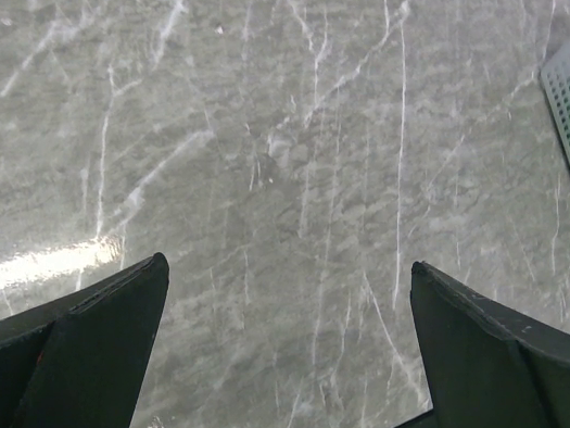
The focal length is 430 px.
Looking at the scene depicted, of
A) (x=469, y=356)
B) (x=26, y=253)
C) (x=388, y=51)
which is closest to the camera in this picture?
(x=469, y=356)

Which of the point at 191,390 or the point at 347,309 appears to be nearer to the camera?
the point at 191,390

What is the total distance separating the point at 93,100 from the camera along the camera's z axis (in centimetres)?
37.1

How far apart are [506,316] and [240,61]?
38.2cm

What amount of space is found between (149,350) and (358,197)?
12.74 inches

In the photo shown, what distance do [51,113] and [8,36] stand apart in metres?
0.073

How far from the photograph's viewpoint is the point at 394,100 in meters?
0.469

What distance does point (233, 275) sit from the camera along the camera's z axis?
376 millimetres

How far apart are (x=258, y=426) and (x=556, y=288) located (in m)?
0.379

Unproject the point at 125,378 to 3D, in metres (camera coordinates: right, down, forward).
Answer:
(-0.044, 0.045, 0.118)

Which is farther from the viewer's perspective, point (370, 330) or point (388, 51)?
point (388, 51)

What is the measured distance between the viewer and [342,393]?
0.383m

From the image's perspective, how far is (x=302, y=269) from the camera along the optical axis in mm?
396

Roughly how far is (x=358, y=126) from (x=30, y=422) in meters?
0.410

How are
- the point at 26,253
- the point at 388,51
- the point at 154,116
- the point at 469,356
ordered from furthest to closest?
1. the point at 388,51
2. the point at 154,116
3. the point at 26,253
4. the point at 469,356

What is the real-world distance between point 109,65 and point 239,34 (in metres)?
0.128

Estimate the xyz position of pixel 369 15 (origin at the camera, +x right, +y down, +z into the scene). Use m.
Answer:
(0.097, -0.227, 0.483)

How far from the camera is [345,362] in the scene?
390 mm

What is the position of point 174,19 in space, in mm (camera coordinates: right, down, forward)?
(-105, -185, 409)

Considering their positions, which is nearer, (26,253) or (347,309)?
(26,253)

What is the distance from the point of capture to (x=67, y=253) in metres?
0.340

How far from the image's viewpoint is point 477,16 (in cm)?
53.8

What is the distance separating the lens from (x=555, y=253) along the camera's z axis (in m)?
0.496
